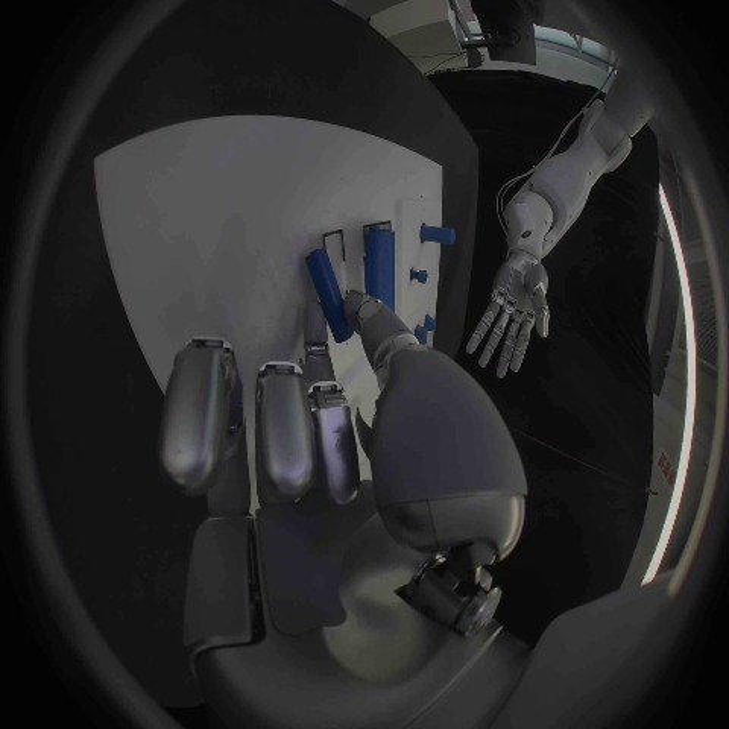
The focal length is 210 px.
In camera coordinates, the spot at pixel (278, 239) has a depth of 11.6 centimeters.
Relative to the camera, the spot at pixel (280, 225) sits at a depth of 11.4 centimeters.
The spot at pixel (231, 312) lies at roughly 10.4 centimeters from the camera.
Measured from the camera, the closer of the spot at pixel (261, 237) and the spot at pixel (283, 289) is the spot at pixel (261, 237).
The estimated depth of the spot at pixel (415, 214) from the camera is 23.1 centimeters.
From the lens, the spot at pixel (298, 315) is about 14.3 centimeters away.
